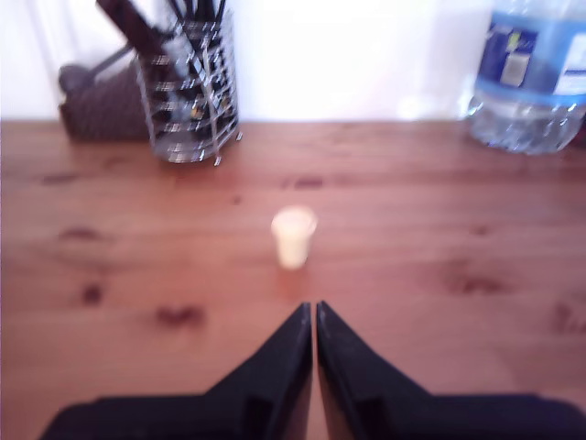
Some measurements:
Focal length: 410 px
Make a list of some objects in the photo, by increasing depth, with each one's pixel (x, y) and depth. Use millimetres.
1. small white cup: [293, 228]; 332 mm
2. metal wire utensil holder: [189, 94]; 478 mm
3. clear plastic water bottle: [529, 97]; 537 mm
4. black utensil: [71, 77]; 539 mm

